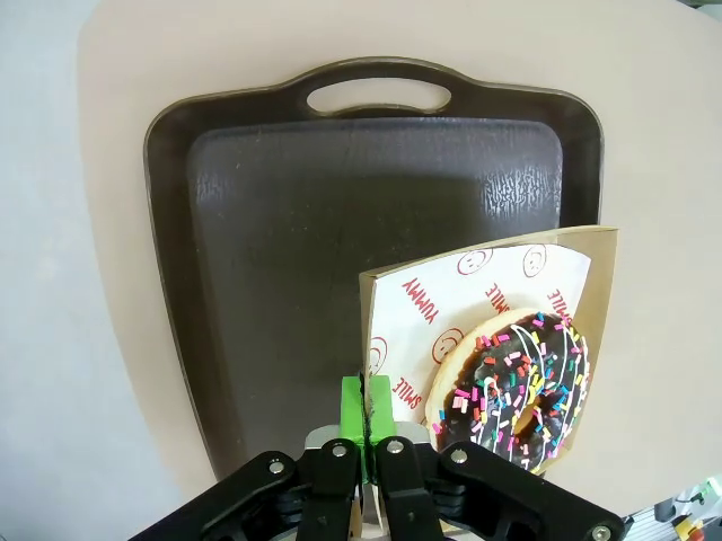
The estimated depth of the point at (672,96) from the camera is 231 millimetres.
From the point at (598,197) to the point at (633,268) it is 91 millimetres.
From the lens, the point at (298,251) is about 263 millimetres away.
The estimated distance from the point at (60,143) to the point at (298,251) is 203 millimetres.
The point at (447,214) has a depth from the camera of 257 millimetres.
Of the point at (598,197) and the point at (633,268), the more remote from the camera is the point at (633,268).
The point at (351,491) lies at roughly 87 millimetres from the camera.
